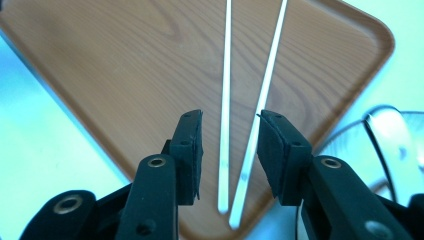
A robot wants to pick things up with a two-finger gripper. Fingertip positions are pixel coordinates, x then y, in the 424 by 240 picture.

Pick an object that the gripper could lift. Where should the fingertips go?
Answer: [[59, 116], [83, 97]]

